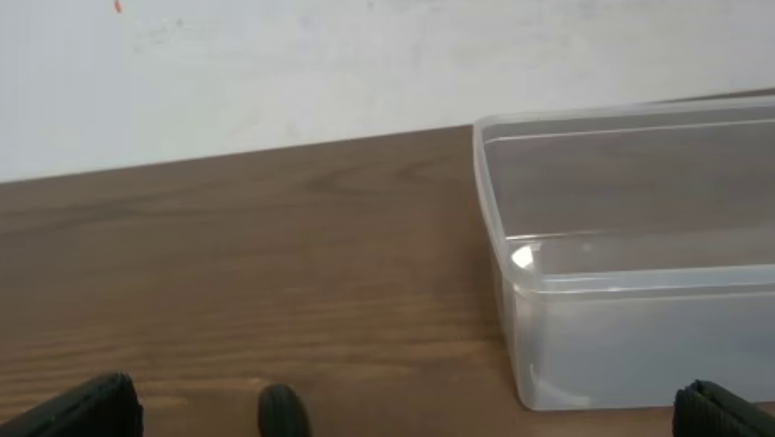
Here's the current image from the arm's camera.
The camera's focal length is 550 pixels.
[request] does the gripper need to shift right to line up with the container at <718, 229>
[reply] yep
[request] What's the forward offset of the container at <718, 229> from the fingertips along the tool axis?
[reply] 29.4 centimetres along the approach axis.
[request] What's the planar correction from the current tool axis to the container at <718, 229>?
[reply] Move 23.3 centimetres right and 11.9 centimetres down.
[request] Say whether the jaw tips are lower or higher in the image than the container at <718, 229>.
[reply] In the image, the jaw tips appear lower than the container at <718, 229>.
